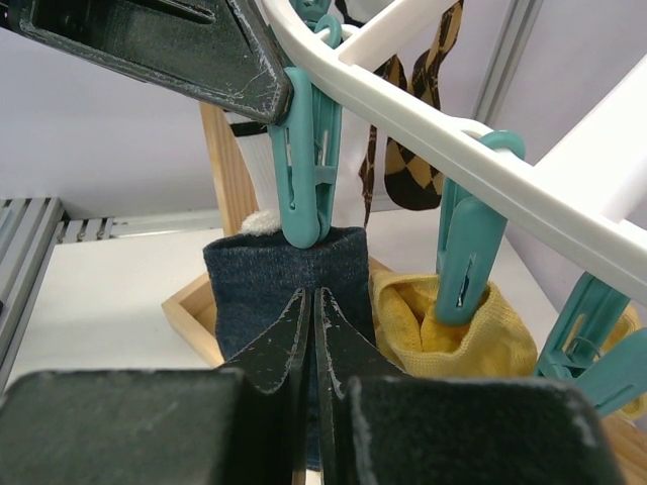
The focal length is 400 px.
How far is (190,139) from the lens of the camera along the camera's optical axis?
0.618 m

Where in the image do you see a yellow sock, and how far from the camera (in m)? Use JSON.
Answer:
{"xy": [414, 323], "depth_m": 0.148}

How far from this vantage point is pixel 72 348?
479 millimetres

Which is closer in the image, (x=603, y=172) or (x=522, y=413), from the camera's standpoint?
(x=522, y=413)

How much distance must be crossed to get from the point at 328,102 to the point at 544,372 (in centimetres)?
10.7

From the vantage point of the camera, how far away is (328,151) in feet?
0.440

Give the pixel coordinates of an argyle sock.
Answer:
(405,172)

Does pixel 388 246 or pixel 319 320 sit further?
pixel 388 246

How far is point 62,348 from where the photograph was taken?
47.8 cm

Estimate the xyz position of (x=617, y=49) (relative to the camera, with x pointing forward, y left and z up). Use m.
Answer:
(0.438, -0.328, 0.220)

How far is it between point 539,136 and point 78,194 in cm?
72.6

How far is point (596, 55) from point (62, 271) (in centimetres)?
74.7

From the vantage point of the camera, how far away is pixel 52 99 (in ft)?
1.780

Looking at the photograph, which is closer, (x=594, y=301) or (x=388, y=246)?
(x=594, y=301)

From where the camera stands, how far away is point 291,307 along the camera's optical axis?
12.3cm

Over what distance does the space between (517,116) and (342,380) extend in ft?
2.131

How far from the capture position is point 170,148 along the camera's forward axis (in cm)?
62.1

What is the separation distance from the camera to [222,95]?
123 mm

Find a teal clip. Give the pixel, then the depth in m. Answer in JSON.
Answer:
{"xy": [307, 152], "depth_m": 0.125}

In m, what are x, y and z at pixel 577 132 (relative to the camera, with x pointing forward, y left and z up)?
(0.083, -0.054, 0.024)

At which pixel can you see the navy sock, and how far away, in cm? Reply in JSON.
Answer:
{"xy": [253, 273], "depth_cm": 15.5}
